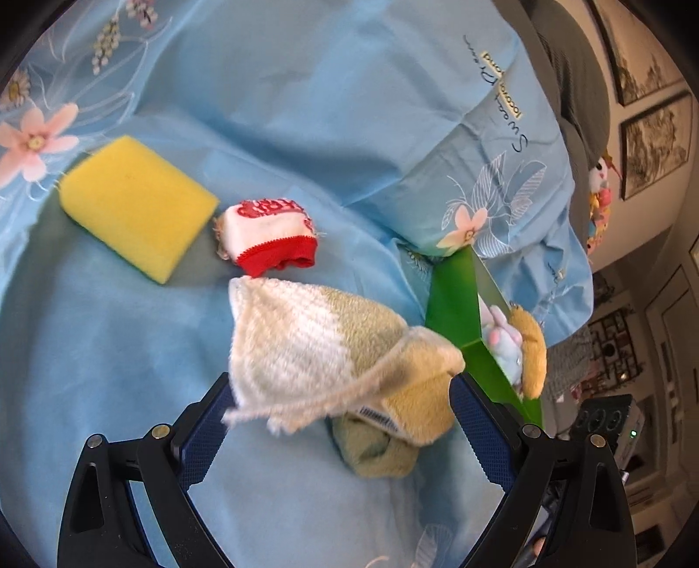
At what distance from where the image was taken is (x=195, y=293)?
140 millimetres

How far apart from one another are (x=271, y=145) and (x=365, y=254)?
13.8 cm

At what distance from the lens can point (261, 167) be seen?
0.723 ft

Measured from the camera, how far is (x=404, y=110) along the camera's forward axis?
7.69 inches

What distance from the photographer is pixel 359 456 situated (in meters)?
0.146

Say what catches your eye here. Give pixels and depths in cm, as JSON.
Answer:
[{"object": "yellow sponge", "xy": [136, 205], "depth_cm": 10.3}, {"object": "blue flowered sheet", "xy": [306, 109], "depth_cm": 18.6}, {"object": "green box", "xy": [455, 301], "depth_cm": 28.3}, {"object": "small green cloth", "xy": [380, 455], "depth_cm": 14.9}]

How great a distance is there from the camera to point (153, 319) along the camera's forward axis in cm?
11.6

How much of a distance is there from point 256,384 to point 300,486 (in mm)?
83

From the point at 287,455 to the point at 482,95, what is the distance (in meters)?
0.351

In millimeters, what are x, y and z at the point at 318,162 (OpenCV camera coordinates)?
(-26, -127, 228)

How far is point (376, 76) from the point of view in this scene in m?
0.170

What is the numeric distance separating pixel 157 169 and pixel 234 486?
18.2 centimetres

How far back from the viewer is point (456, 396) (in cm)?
10.1

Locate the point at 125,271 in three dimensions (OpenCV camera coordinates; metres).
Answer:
(-0.123, -0.015, 0.111)

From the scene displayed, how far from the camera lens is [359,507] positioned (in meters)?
0.142

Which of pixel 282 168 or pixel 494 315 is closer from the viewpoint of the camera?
pixel 282 168

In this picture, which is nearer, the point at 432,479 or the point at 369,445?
the point at 369,445

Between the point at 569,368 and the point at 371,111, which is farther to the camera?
the point at 569,368
